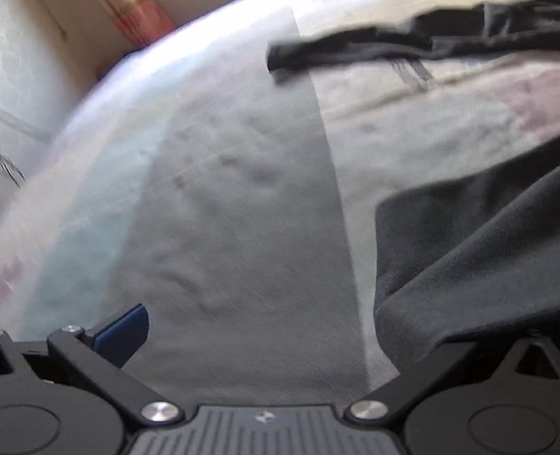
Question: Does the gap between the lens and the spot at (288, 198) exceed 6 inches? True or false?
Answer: True

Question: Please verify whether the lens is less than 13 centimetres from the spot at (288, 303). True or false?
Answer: False

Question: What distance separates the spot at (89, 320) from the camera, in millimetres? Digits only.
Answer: 303

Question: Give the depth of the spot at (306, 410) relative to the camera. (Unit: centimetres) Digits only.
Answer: 6.4

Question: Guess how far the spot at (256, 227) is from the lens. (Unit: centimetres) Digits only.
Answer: 28.5

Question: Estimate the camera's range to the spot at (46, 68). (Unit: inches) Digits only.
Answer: 66.2

